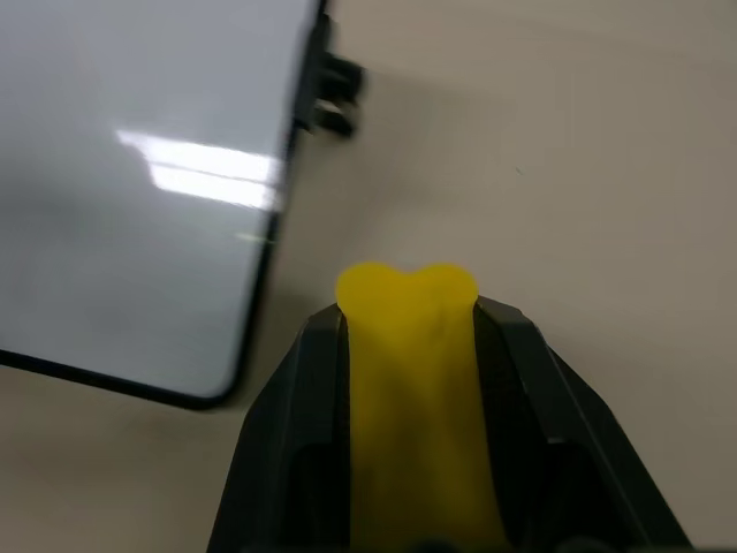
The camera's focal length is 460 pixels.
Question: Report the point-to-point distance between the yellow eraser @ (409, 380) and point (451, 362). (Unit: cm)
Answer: 1.0 cm

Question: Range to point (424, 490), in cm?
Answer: 7.8 cm

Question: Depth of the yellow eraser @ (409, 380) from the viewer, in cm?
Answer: 8.8 cm

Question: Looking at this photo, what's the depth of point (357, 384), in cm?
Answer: 8.7 cm

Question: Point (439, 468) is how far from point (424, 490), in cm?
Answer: 0.5 cm

